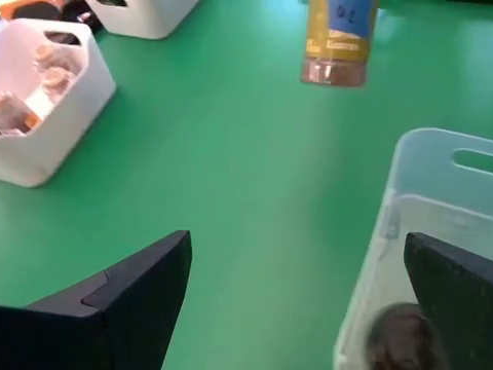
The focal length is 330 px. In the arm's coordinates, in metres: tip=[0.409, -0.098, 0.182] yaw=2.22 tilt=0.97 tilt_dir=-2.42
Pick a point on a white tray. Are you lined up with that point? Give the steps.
White tray: at (21, 159)
Where the gripper would land if lowered vertically: (298, 347)
Offset right in the picture ≈ -0.279 m
Offset up in the picture ≈ 0.177 m
Picture right, in the arm's axes = (cos(yaw), sin(yaw)) = (cos(2.22), sin(2.22)) = (-0.605, 0.797)
Picture up, in the arm's axes = (-sin(yaw), cos(yaw)) = (-0.797, -0.605)
Move = offset right × picture right + offset up × picture up = -0.279 × (-0.605, 0.797) + 0.177 × (-0.797, -0.605) = (0.028, -0.329) m
Target = tip + move = (0.409, -0.098) + (0.028, -0.329) = (0.437, -0.427) m
Length of the move = √(0.028² + (-0.329)²) = 0.330 m
Lined up (within 0.02 m)? 0.330 ≥ 0.02, so no
